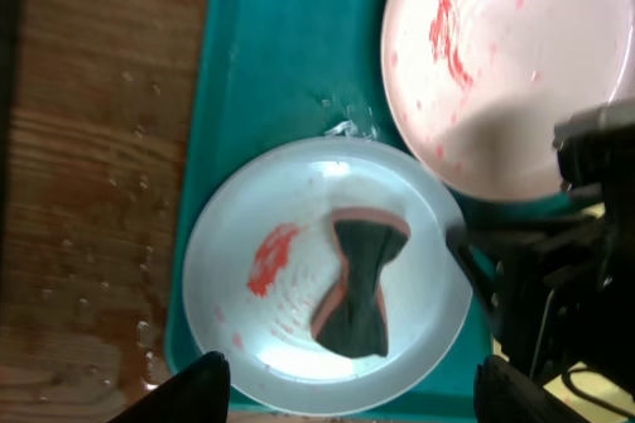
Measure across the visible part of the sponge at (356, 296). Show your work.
Actual span ≈ 9.6 cm
Opposite edges: (346, 357), (373, 209)
Apparent span = √((373 − 346)² + (357 − 209)²) = 150 px
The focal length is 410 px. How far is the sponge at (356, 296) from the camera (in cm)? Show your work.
Distance from the camera = focal length × actual span ÷ apparent span = 410 × 9.6 ÷ 150 = 26.2 cm
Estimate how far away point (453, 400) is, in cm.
31.6
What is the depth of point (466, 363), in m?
0.312
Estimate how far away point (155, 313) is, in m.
0.265
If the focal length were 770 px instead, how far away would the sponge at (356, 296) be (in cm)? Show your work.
Distance from the camera = focal length × actual span ÷ apparent span = 770 × 9.6 ÷ 150 = 49.3 cm
